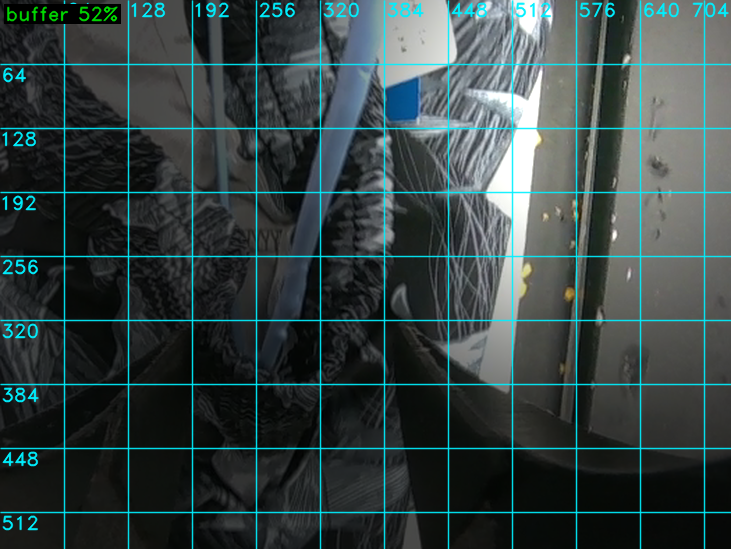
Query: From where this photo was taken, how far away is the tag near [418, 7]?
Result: approx. 6.1 in
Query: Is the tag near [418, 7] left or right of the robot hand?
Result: right
